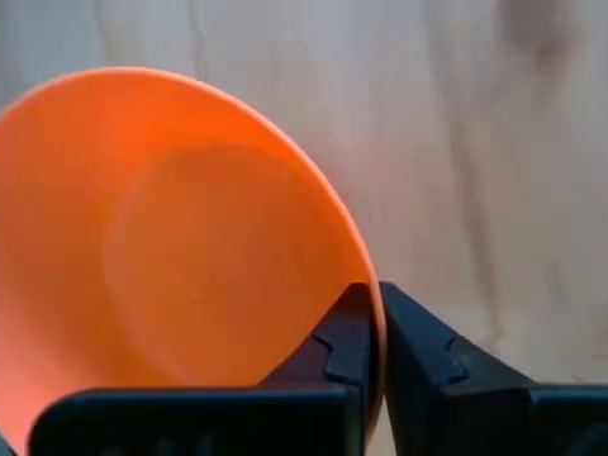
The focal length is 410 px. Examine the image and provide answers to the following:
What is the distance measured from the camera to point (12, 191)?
0.126m

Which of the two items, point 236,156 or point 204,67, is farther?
point 204,67

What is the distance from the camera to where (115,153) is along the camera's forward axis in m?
0.132

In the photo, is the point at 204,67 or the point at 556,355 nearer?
the point at 556,355

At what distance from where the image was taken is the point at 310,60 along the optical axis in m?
0.146

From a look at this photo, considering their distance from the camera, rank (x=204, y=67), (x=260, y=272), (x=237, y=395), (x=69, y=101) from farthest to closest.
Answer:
(x=204, y=67), (x=260, y=272), (x=69, y=101), (x=237, y=395)

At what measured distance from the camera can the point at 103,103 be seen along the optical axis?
0.116 m

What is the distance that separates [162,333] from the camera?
0.148 meters

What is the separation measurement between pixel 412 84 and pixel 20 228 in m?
0.129

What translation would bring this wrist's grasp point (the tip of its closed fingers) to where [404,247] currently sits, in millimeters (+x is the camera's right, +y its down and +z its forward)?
(17, -12, 37)

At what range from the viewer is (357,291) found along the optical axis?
9.8 cm

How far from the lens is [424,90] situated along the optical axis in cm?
13.5

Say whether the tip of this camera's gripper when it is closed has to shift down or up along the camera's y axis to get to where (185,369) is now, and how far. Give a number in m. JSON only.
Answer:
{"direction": "down", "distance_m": 0.030}

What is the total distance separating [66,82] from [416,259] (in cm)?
11.5

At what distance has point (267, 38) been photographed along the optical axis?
15.0 cm

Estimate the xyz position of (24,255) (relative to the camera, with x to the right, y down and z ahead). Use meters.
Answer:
(-0.085, 0.008, 0.134)

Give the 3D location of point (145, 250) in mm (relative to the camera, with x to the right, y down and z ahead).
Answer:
(-53, 8, 146)

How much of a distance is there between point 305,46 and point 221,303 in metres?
0.093

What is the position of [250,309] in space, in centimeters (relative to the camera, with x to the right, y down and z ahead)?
(-1.7, 2.7, 13.8)

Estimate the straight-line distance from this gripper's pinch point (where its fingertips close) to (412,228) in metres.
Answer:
0.044

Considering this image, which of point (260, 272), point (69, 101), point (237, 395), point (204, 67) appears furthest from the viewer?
point (204, 67)

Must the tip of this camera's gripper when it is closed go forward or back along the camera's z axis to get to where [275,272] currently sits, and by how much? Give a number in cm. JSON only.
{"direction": "forward", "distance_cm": 2.6}

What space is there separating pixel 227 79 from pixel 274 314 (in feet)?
0.290

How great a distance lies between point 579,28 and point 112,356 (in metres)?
0.180

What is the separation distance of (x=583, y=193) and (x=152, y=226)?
13.8cm

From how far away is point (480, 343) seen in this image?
0.141 m

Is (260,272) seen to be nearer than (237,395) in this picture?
No
